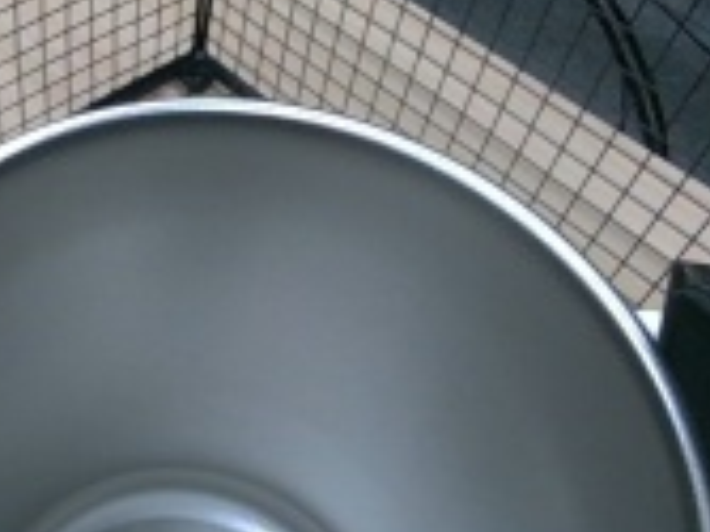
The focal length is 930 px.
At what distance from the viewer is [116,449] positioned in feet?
0.344

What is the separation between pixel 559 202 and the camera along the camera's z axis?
43.5cm

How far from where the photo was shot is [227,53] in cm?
45.2

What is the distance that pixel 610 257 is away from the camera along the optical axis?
1.386 feet

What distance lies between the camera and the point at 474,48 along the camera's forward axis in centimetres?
50.3

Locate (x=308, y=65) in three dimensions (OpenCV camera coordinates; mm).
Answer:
(-24, -99, 461)

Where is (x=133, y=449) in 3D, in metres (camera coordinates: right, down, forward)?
(-0.026, 0.021, 0.106)

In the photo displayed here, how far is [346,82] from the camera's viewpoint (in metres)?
0.459

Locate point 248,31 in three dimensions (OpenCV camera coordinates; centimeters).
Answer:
(-5.4, -11.9, 46.8)

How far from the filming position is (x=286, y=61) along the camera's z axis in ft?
1.513

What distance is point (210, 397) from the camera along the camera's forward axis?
0.106 meters

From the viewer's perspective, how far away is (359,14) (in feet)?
1.606
